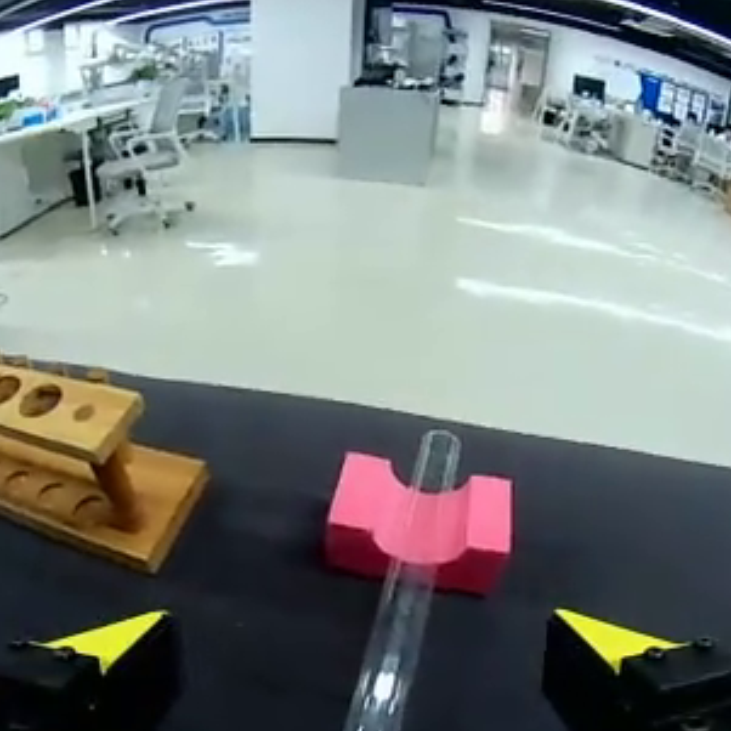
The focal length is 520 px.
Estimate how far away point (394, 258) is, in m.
2.461
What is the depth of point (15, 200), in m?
2.714
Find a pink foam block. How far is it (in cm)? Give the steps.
Pixel: (460, 535)
Opposite edges: (332, 508), (511, 541)
Apparent span = √((511 - 332)² + (541 - 508)²) = 182 px
True span ≈ 7.8 cm
Depth = focal length · true span / apparent span = 520 · 7.8 / 182 = 22.3 cm
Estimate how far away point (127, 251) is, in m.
2.421
